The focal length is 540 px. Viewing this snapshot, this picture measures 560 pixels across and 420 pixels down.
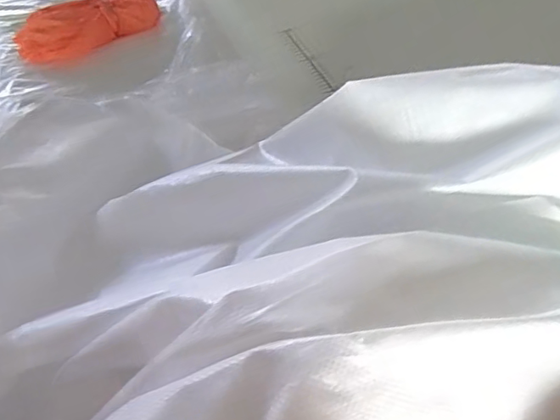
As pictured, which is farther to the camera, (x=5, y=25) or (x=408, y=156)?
(x=5, y=25)

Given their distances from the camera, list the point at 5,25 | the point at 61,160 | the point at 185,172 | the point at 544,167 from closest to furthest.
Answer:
1. the point at 544,167
2. the point at 185,172
3. the point at 61,160
4. the point at 5,25

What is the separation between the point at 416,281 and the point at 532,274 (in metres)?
0.076

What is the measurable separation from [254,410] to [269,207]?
208mm

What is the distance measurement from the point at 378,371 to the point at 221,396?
85 mm

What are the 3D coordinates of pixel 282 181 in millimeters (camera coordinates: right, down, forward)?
(2, -23, 440)

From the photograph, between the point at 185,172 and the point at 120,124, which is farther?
the point at 120,124

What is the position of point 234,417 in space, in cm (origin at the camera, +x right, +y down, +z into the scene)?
(-2.4, 10.7, 27.8)

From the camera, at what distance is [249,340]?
296mm

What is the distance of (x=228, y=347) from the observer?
0.302 m

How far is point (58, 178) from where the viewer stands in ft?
2.046

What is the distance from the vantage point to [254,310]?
0.298 meters

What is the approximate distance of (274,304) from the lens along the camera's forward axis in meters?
0.293

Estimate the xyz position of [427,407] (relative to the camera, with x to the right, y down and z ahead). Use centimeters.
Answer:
(7.1, 9.6, 26.9)

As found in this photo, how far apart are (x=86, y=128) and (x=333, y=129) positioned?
16.91 inches

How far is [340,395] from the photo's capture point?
261 millimetres

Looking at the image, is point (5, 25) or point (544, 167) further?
point (5, 25)

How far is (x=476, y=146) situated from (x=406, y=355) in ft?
0.648

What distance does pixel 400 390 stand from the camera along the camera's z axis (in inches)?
10.45

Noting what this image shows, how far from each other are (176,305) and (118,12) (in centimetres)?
71.0

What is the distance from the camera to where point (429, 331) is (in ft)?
0.904

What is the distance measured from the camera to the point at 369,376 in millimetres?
262

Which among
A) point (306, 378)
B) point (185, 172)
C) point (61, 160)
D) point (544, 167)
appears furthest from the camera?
point (61, 160)
